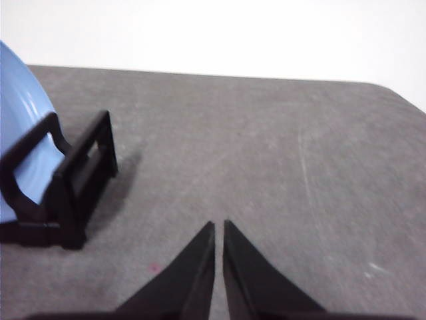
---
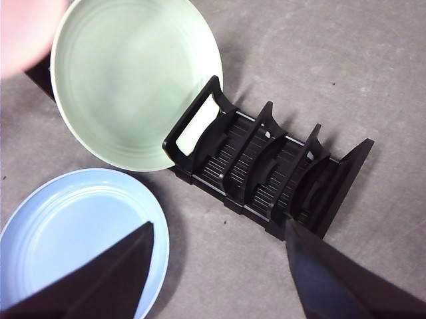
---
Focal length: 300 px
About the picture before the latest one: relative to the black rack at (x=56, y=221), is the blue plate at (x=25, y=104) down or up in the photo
up

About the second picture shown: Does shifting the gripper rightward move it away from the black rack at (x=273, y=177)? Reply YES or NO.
NO

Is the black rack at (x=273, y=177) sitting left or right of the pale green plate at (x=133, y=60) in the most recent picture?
right

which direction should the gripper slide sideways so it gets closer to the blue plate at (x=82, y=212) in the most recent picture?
left

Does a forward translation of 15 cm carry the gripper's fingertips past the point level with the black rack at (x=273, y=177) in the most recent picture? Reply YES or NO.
NO

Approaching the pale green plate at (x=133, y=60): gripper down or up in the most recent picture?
up

